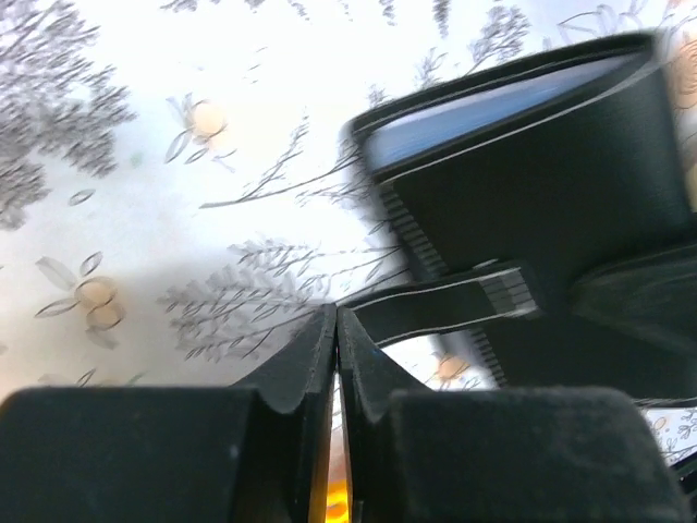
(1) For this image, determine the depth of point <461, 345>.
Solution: 7.1 in
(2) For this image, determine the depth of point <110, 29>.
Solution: 4.2 in
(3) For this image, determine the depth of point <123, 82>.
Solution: 4.4 in
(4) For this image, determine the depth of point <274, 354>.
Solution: 3.9 in
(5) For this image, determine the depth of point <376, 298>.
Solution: 5.8 in
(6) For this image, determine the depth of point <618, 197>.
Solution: 4.3 in
